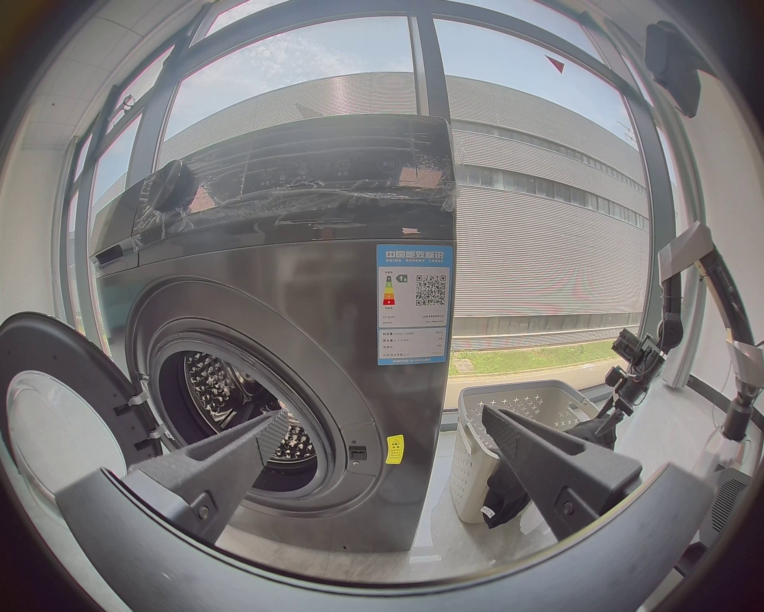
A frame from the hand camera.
Question: What's the overall length of the blue-and-white energy label?
Answer: 10.9 cm.

Question: Estimate the blue-and-white energy label's real width, not how big it looks in the image.
Answer: 6.5 cm.

Question: I want the one farther from the camera, the small yellow sticker or the washing machine.
Answer: The small yellow sticker.

Question: How far is the blue-and-white energy label from where the picture was taken?
Answer: 17.8 cm.

Question: Not the pixel distance, the real one: how far is the blue-and-white energy label from the small yellow sticker?
Answer: 17.8 cm.

